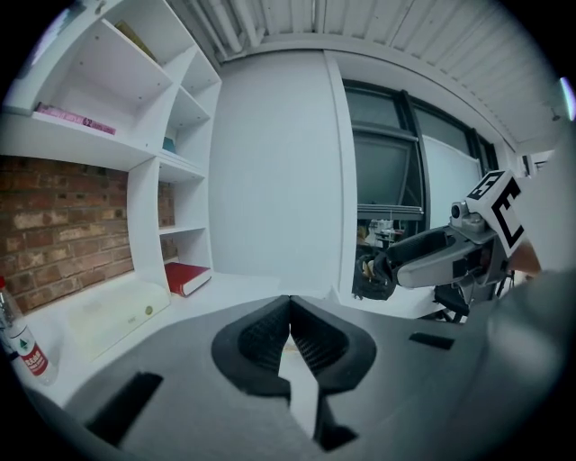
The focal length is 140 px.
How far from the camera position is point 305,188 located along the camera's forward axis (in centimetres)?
85.4

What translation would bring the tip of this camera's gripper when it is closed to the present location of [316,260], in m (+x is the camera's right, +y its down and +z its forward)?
(0.189, 0.156, 0.794)

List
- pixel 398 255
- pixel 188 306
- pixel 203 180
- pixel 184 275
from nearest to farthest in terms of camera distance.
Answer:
pixel 398 255, pixel 188 306, pixel 184 275, pixel 203 180

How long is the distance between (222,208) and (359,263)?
46.04 inches

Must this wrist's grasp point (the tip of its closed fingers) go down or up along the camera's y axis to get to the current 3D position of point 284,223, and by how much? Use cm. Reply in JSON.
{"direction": "up", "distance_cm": 9.5}

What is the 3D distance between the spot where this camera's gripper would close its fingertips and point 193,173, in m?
0.65

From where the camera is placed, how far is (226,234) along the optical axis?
932 mm

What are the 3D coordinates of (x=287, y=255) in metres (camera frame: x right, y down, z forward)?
(0.000, 0.171, 0.909)

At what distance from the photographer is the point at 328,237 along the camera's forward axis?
0.88m

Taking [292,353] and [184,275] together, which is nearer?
[292,353]

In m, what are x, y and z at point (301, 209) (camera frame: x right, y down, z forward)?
(0.093, -0.135, 0.870)

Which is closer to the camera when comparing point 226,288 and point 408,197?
point 226,288

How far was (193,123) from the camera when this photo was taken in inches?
21.46

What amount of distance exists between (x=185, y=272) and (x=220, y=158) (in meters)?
0.81

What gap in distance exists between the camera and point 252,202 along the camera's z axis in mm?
886

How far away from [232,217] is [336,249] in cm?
74.9

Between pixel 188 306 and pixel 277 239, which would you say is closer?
pixel 188 306

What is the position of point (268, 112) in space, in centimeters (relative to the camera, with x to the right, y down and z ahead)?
(-13.8, -85.5, 80.6)

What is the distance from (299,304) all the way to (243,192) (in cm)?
90.6

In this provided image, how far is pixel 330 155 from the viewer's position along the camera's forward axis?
0.82m

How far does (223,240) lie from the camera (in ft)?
3.08

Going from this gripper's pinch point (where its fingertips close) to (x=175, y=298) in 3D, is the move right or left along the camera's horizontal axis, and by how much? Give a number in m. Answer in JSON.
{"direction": "left", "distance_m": 0.422}

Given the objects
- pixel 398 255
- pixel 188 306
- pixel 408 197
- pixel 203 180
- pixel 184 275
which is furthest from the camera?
pixel 408 197

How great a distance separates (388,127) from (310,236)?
138.7 centimetres

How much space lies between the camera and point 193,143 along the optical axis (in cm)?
56.2

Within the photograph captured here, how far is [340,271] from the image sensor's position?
35.47 inches

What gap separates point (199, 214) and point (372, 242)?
5.028 feet
